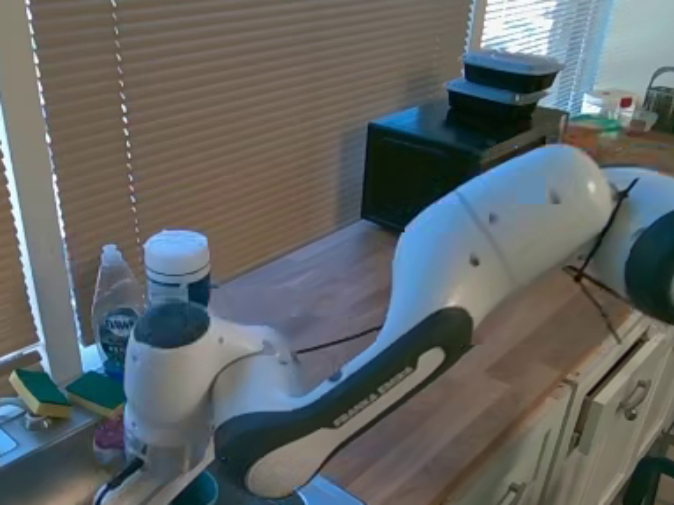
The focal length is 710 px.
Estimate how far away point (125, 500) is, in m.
0.711
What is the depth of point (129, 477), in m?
0.719
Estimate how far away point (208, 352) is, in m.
0.655
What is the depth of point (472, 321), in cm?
61.4
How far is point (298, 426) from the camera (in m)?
0.609
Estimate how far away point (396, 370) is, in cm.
60.0
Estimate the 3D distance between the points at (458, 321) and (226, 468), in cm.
24.0
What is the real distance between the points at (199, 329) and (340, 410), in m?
0.147
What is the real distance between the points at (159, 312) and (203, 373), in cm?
7.2
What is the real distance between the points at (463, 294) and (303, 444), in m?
0.187
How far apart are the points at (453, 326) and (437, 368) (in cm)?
4.2
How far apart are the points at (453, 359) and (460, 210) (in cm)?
12.9
